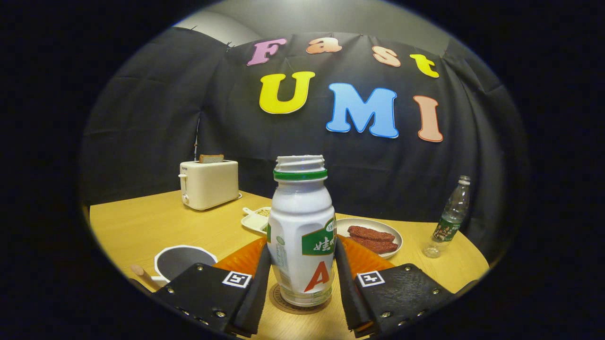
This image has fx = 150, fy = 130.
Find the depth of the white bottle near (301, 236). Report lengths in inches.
3.6 inches

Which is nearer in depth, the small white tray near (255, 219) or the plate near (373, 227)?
the plate

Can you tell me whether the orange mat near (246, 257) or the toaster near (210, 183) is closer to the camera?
the orange mat

